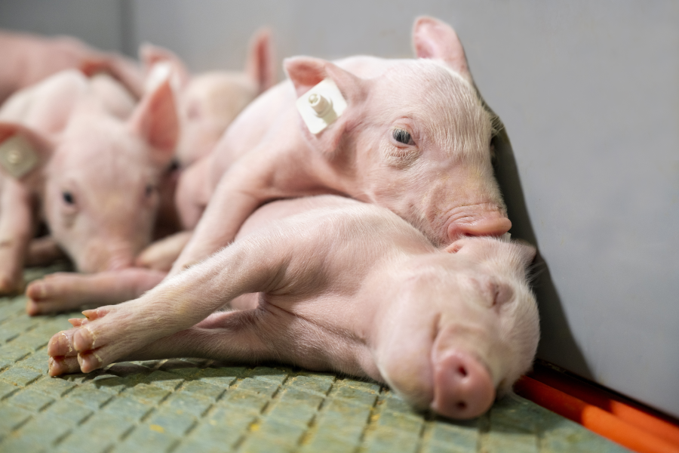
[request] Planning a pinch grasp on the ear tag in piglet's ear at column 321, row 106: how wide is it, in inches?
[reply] roughly 1.1 in
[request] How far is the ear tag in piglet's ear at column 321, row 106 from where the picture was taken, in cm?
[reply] roughly 47.6 cm
